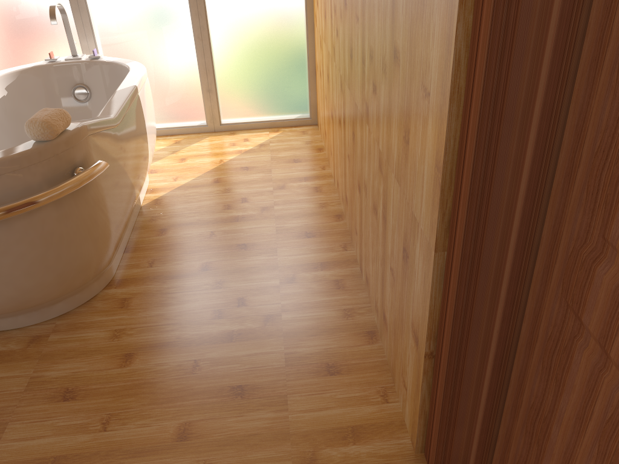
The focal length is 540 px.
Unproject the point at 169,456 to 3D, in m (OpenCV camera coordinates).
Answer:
(-0.39, 0.62, 1.48)

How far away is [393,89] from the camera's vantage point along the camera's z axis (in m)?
1.35

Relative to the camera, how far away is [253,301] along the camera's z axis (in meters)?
2.04

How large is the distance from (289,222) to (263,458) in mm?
1271

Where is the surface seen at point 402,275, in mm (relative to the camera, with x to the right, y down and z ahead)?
(247, 115, 1427)

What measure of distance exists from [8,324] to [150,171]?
1.35 m

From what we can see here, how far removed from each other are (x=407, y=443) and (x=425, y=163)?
81cm

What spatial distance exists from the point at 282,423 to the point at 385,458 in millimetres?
311

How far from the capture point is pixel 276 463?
1446 mm

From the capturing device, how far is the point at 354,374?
1.71 m

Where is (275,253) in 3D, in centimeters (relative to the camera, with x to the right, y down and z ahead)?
(-15, 9, 232)

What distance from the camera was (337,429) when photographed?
1531 millimetres

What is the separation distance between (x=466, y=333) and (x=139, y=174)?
5.94 feet

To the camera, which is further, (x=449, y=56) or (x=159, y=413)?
(x=159, y=413)

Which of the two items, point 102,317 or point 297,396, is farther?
point 102,317

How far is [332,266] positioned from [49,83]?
197 cm

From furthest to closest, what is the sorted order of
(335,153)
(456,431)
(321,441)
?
(335,153), (321,441), (456,431)

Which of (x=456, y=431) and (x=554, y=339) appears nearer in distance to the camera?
(x=554, y=339)

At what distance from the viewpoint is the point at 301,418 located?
1.57 metres

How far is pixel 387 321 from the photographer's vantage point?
169 cm

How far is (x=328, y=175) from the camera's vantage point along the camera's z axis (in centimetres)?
296

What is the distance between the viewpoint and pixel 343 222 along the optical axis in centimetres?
252

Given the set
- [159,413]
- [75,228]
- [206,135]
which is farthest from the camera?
[206,135]
